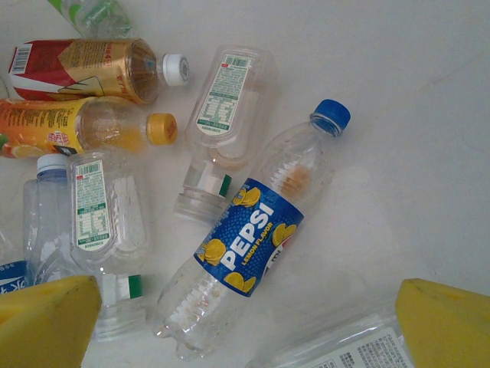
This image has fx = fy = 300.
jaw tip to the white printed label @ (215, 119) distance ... 7.1 inches
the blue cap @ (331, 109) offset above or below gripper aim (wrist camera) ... 0.6 inches up
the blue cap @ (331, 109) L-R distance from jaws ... 2.7 inches to the right
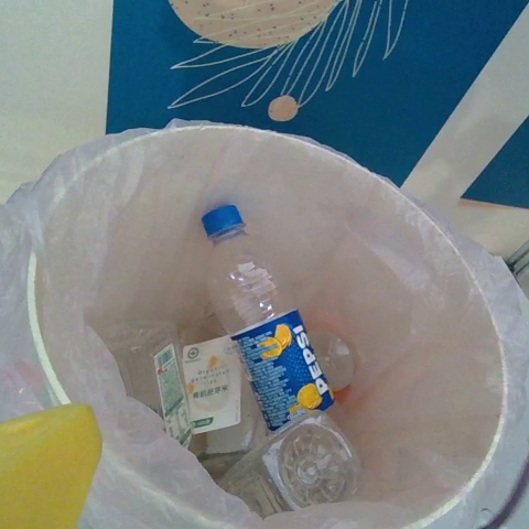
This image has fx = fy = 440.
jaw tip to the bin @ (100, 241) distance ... 7.1 inches
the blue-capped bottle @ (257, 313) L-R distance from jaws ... 1.6 inches to the left
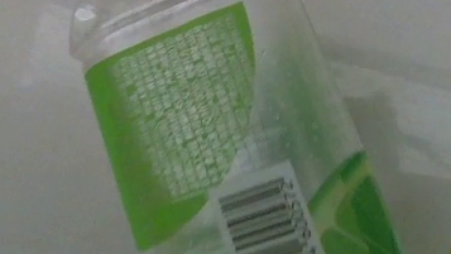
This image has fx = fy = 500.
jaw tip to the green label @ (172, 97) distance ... 1.1 inches
